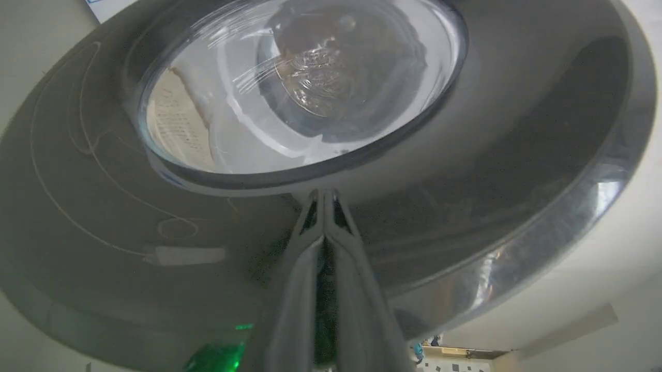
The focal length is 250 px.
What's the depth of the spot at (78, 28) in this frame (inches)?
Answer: That's 17.5 in.
